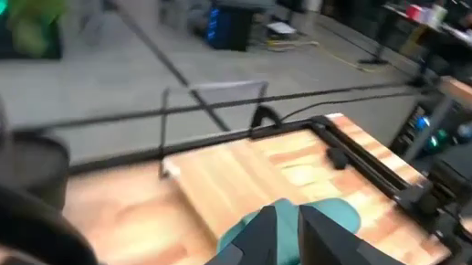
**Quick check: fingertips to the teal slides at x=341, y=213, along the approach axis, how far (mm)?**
347 mm

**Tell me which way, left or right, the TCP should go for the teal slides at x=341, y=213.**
Right

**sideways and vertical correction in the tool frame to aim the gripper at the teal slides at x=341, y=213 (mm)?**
Right 123 mm, down 189 mm

